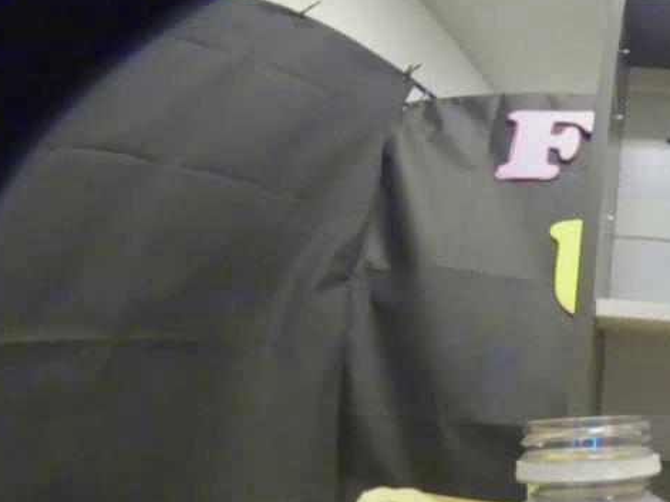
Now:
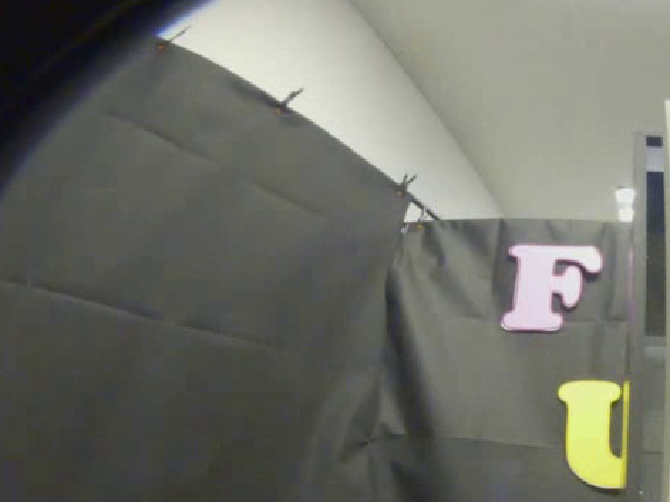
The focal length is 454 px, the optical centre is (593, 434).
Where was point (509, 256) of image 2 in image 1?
[508, 120]
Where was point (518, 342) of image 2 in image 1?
[512, 189]
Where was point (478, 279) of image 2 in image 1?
[476, 140]
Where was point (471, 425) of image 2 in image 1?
[457, 258]
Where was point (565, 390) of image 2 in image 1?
[557, 229]
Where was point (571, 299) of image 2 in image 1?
[568, 153]
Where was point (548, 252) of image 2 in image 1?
[547, 116]
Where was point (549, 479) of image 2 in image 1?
[535, 311]
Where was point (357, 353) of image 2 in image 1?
[346, 198]
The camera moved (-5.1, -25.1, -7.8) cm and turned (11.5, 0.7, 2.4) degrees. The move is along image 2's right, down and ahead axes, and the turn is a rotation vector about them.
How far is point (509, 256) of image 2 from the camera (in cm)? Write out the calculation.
Match in image 1: (508, 120)
Lens distortion: too large to triangulate
Depth by eye ≈ 147.5 cm
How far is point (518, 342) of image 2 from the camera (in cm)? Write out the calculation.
Match in image 1: (512, 189)
Lens distortion: too large to triangulate
Depth by eye ≈ 136.7 cm
